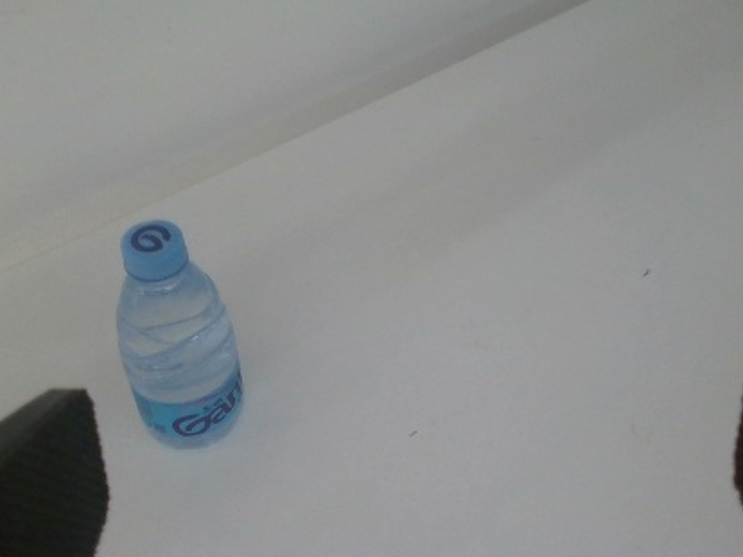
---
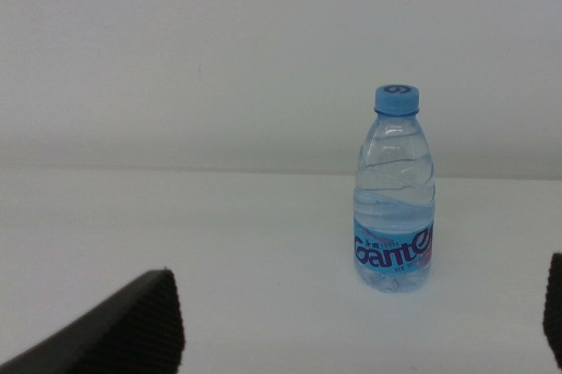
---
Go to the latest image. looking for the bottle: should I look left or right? right
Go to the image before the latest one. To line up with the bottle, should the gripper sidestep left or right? left
